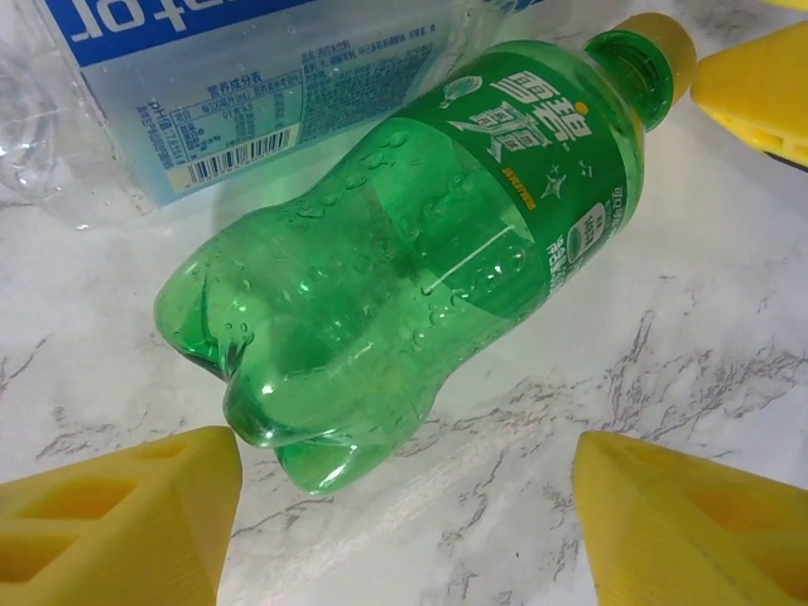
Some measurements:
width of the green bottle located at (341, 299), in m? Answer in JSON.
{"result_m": 0.053}
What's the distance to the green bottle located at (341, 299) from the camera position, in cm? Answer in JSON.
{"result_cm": 9.1}
